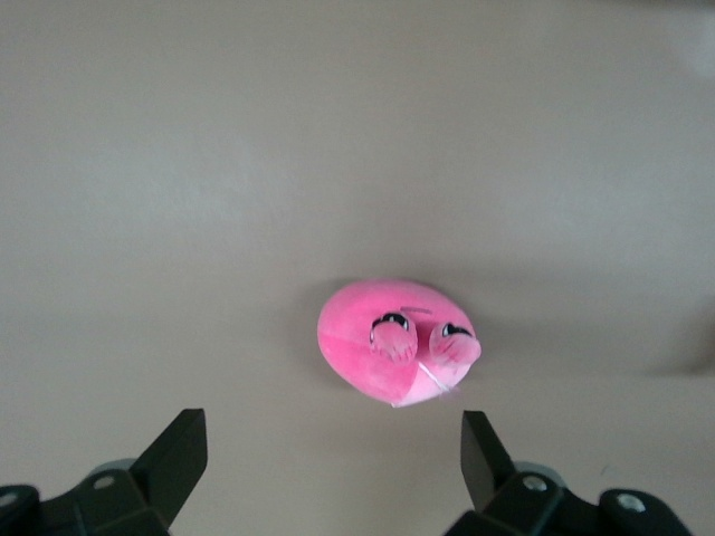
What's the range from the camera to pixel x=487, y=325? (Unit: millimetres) 612
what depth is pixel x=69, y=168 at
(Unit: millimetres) 561
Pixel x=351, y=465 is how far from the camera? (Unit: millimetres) 624
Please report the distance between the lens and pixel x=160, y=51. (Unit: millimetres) 552
